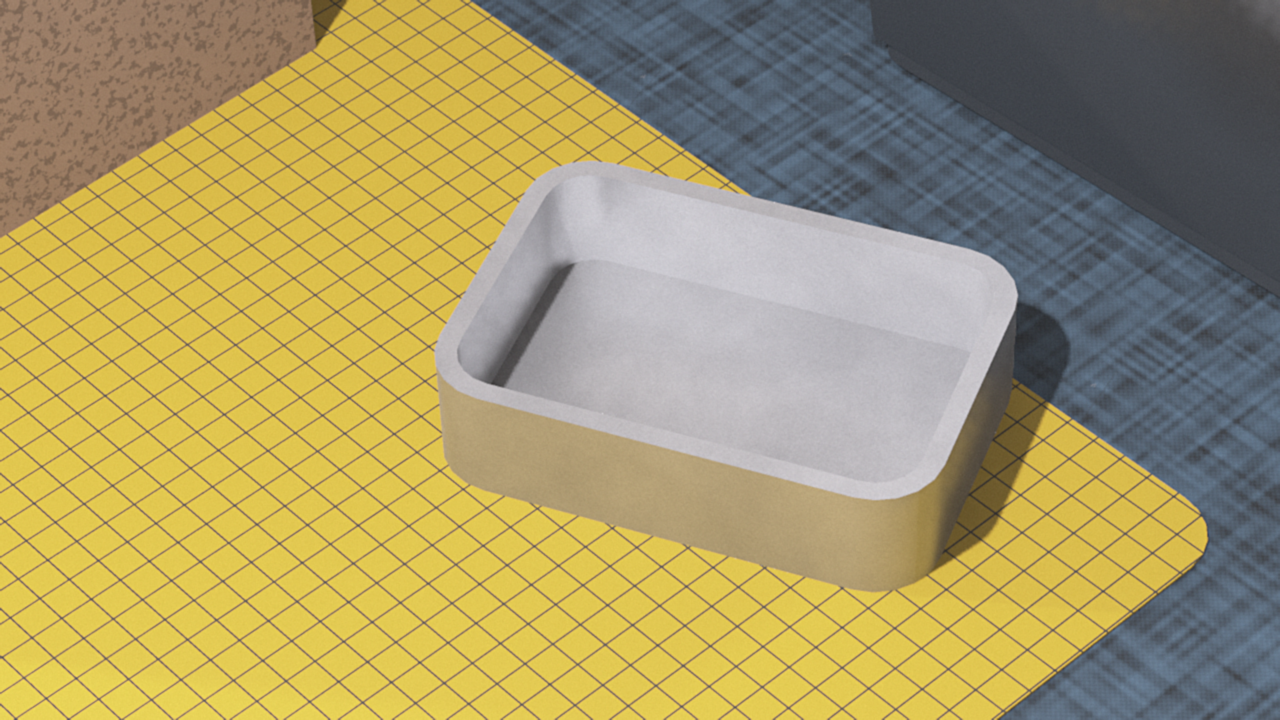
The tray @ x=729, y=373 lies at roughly 99 cm from the camera.
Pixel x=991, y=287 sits 97 cm from the camera.
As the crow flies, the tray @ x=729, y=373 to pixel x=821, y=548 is 8 cm.
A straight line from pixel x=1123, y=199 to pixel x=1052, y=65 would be 5 cm long.
